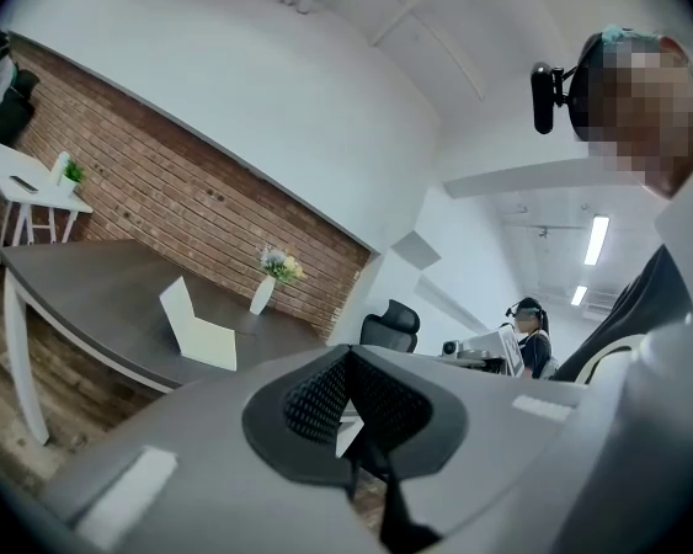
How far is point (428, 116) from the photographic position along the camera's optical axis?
1.313m

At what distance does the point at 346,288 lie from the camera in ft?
4.522

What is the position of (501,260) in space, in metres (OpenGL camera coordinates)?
(2.580, 0.228, -2.565)

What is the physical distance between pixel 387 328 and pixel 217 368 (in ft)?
3.251

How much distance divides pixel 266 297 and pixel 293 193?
578mm

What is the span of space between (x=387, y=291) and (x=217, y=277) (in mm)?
1092

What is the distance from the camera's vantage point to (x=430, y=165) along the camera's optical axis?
139.4cm

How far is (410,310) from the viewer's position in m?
1.259

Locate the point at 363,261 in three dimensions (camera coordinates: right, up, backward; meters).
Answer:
(0.131, 0.117, -1.409)

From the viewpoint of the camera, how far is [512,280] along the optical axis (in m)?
3.072

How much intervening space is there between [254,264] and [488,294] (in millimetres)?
3034

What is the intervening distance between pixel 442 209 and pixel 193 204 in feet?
5.332

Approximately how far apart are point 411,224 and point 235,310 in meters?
1.123

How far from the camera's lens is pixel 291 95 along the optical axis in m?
0.782

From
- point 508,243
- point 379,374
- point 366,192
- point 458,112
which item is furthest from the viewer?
point 508,243

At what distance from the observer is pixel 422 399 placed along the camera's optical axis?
61 millimetres

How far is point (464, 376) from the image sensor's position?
0.230 ft

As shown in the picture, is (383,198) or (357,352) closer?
(357,352)

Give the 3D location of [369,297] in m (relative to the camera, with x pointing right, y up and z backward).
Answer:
(0.157, -0.138, -1.249)

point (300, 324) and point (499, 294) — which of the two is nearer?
point (300, 324)

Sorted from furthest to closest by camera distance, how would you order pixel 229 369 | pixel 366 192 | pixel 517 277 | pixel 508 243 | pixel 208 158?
1. pixel 517 277
2. pixel 508 243
3. pixel 366 192
4. pixel 208 158
5. pixel 229 369

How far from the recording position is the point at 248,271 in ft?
3.351

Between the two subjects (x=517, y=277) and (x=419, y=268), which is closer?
(x=419, y=268)
